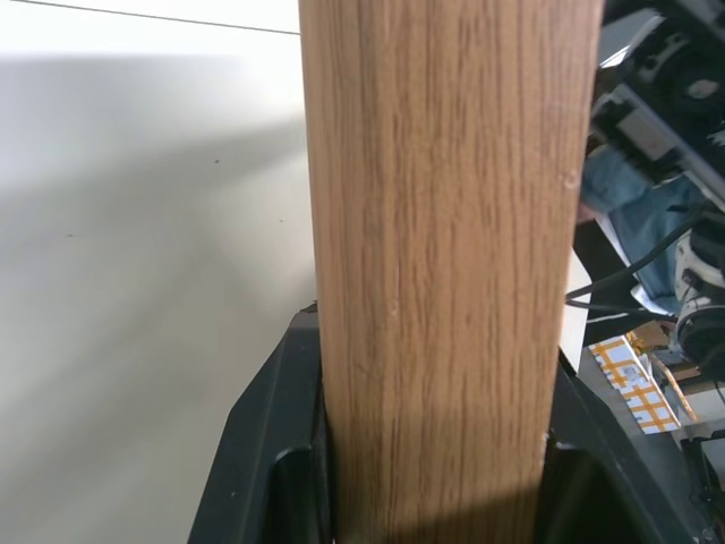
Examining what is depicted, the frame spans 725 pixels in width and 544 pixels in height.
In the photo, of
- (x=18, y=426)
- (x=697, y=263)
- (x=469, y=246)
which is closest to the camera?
(x=469, y=246)

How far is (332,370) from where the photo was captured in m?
0.062

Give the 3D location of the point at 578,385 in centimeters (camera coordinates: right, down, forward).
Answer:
(3.5, 1.8, 7.2)

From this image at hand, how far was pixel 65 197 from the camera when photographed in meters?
0.155

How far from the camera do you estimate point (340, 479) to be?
0.206ft

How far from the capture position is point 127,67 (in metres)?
0.196

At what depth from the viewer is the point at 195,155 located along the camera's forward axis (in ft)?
0.668

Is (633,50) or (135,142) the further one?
(135,142)

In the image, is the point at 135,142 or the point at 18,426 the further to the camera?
the point at 135,142

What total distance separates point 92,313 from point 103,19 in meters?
0.139

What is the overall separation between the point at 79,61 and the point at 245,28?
0.377 feet

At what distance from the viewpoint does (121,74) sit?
0.192m

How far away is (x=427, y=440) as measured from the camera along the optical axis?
0.058 m

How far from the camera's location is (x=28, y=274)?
13.7cm

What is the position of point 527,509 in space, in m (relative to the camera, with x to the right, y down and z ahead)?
(0.023, 0.032, 0.061)

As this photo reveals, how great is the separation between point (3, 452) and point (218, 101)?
17.7cm

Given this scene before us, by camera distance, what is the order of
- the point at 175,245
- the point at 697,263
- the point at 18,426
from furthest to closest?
the point at 697,263 > the point at 175,245 > the point at 18,426

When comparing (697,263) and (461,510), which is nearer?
(461,510)

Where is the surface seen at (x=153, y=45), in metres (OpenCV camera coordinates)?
(-0.100, -0.109, 0.211)

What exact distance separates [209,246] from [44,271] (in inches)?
2.41

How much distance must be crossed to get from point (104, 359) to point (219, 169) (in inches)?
4.10

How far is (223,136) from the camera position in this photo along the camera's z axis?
8.68 inches

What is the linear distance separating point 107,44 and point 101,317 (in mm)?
126
